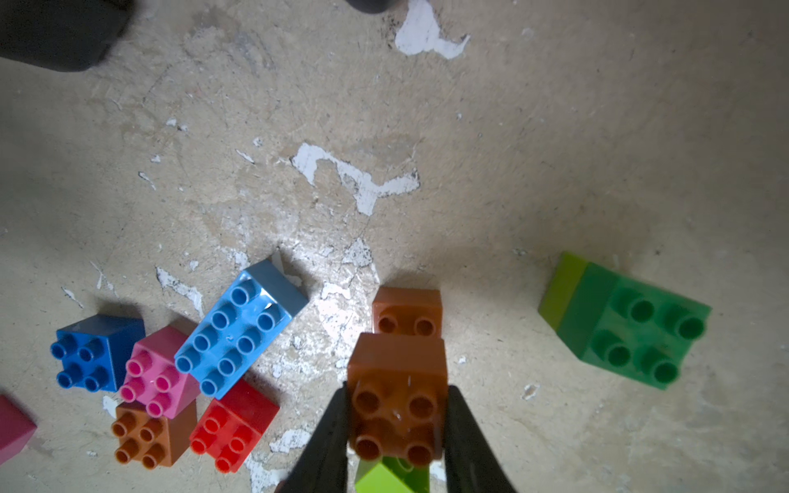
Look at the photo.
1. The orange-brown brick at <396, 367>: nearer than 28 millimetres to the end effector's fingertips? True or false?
true
